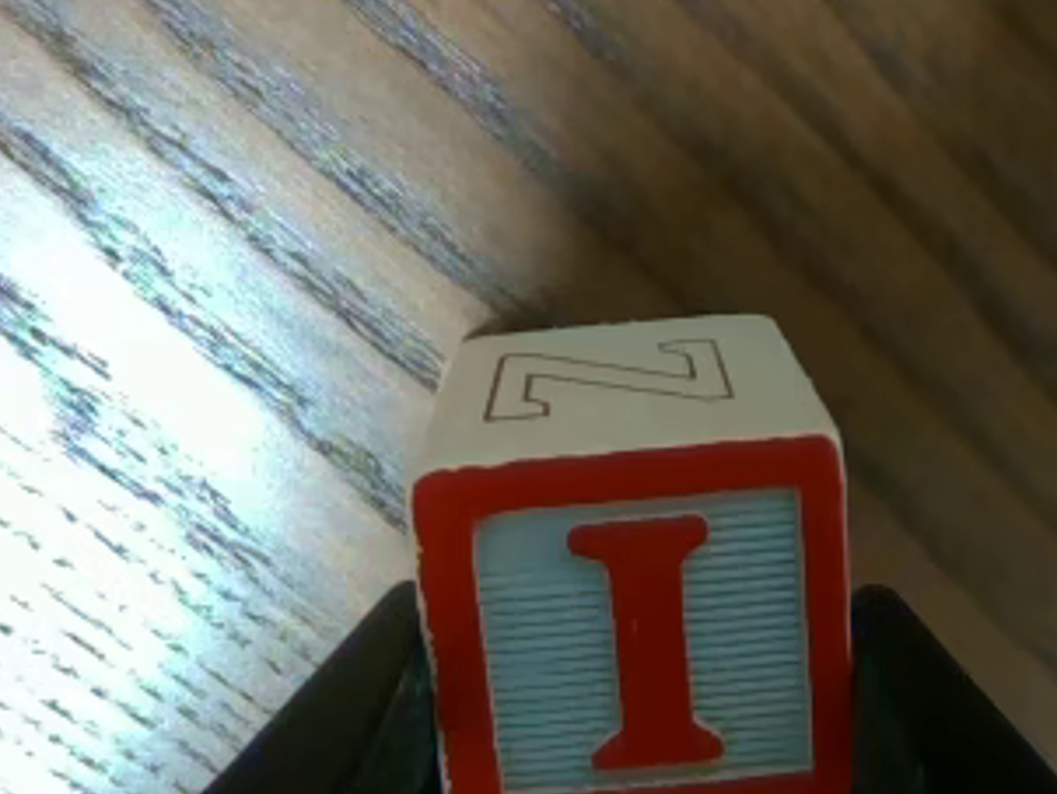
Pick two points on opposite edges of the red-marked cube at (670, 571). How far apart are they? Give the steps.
Real size ≈ 3.0 cm
Endpoints: (426, 595), (844, 554)
Apparent size = √((844 - 426)² + (595 - 554)²) = 420 px
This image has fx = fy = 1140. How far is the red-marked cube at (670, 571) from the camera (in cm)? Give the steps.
Distance = focal length · real size / apparent size = 1140 · 3.0 / 420 = 8.1 cm
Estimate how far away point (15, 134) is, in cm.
10.0
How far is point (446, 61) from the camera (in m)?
0.10
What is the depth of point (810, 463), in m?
0.08
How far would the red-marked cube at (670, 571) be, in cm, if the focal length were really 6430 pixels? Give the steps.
Distance = focal length · real size / apparent size = 6430 · 3.0 / 420 = 45.9 cm
